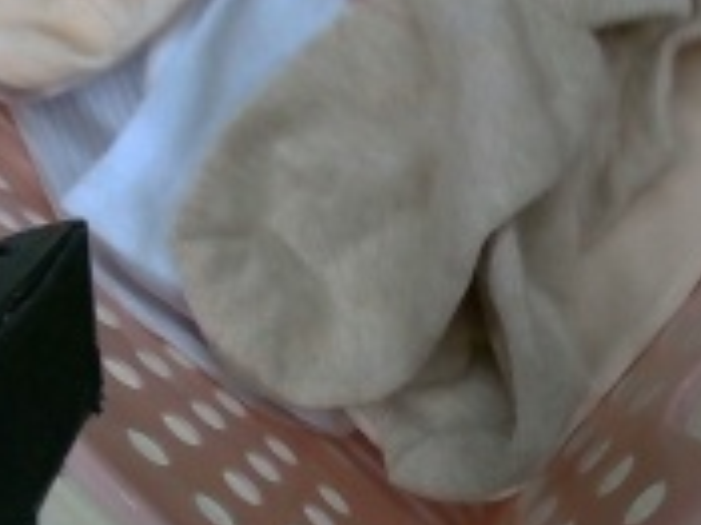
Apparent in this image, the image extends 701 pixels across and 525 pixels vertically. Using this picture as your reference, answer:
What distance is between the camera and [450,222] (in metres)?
0.183

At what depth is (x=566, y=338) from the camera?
187 millimetres

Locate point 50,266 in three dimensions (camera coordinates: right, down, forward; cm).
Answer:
(-3.0, 0.0, 8.7)

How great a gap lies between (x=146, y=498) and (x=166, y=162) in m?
0.072

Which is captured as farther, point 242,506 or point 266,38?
point 266,38

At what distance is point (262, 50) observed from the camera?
18.8cm

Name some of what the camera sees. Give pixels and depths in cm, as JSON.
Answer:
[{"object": "tan sock", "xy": [542, 138], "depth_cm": 17.1}]

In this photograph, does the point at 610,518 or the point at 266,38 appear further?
the point at 266,38

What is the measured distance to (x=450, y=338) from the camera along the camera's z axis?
18.2 cm

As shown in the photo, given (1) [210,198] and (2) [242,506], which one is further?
(1) [210,198]

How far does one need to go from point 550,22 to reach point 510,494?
0.100 metres

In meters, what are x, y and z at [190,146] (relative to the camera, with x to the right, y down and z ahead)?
(-0.033, -0.024, 0.178)

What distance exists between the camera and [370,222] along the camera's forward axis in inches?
7.43

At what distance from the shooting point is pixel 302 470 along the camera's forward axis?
186 mm

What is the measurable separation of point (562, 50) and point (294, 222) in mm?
66

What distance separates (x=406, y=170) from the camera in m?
0.192

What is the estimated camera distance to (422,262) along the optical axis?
185mm

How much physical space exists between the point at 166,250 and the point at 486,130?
70 mm
